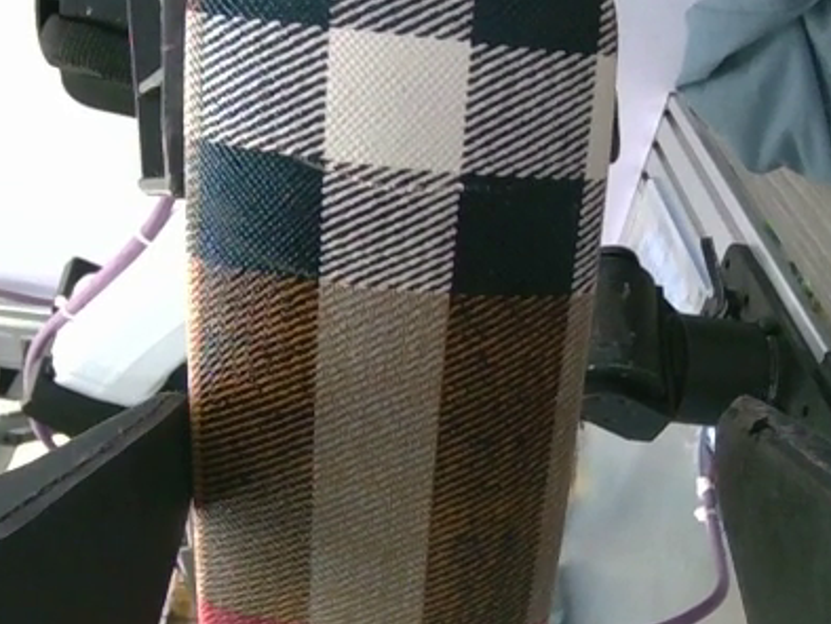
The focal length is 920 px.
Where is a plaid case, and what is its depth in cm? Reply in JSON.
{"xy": [401, 11], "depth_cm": 11.5}
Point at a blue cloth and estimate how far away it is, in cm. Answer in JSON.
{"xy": [785, 81], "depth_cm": 45.0}
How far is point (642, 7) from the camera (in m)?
0.70
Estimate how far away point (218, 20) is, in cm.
11.6
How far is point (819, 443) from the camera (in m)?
0.12
